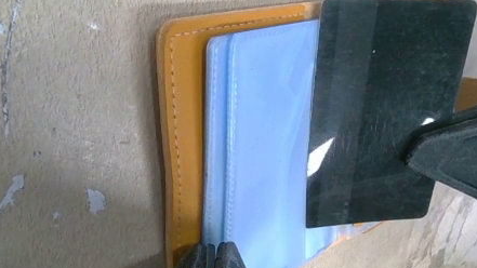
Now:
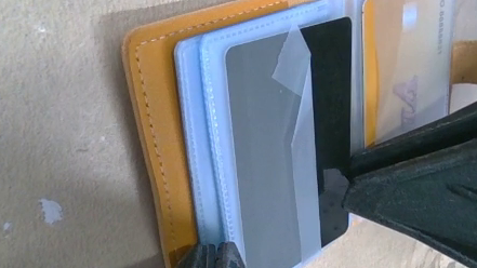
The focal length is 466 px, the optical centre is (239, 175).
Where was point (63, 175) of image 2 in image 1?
[107, 166]
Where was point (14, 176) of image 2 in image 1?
[65, 167]
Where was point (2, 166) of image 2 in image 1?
[55, 158]
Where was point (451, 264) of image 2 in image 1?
[442, 250]
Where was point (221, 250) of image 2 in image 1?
on the gripper
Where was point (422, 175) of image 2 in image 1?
moved
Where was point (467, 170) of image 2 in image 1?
moved
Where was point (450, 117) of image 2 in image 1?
moved
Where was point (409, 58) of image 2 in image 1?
hidden
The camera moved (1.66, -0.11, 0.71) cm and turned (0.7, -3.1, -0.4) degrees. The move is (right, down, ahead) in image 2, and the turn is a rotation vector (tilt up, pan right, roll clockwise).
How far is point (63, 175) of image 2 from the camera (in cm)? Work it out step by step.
Match in image 1: (107, 166)
Lens distortion: small
Without the rotation = (107, 166) rotated by (-0.7, 3.1, 0.4) degrees = (134, 171)
Disparity in x = 134 - 63 = 71 px
Pixels from centre = 134 - 239 = -105 px
Depth = (focal length · move right - pixels from centre · move ahead) / disparity = (466 · 1.66 - (-105) · 0.71) / 71 = (773.56 - (-74.55)) / 71 = 848.11 / 71 = 11.9 cm
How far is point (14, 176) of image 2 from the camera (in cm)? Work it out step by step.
Match in image 1: (65, 167)
Lens distortion: small
Without the rotation = (65, 167) rotated by (-0.7, 3.1, 0.4) degrees = (93, 172)
Disparity in x = 93 - 14 = 79 px
Pixels from centre = 93 - 239 = -146 px
Depth = (focal length · move right - pixels from centre · move ahead) / disparity = (466 · 1.66 - (-146) · 0.71) / 79 = (773.56 - (-103.66)) / 79 = 877.22 / 79 = 11.1 cm
